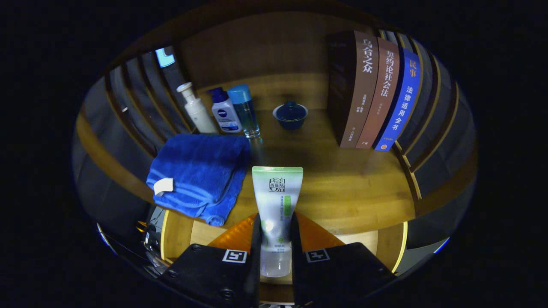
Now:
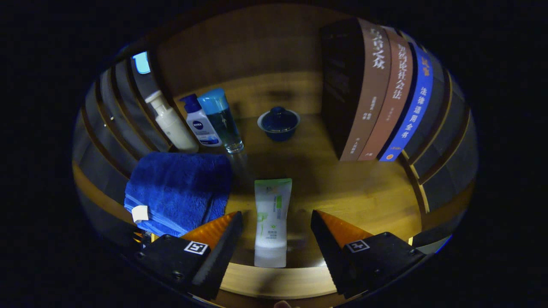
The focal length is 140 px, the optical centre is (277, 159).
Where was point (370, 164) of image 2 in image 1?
[366, 152]
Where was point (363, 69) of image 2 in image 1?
[355, 73]
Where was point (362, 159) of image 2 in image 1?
[359, 147]
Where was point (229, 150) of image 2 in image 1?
[247, 135]
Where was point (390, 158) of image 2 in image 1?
[384, 148]
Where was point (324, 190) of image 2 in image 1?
[326, 169]
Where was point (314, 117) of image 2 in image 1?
[321, 111]
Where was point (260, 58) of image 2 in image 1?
[277, 60]
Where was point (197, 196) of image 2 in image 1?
[224, 166]
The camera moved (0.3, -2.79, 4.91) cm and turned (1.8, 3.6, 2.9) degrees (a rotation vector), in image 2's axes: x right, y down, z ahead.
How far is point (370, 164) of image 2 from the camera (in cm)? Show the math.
Match in image 1: (366, 152)
Lens distortion: too large to triangulate
Estimated depth ≈ 20.5 cm
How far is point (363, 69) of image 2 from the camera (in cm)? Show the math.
Match in image 1: (355, 73)
Lens distortion: too large to triangulate
Estimated depth ≈ 8.9 cm
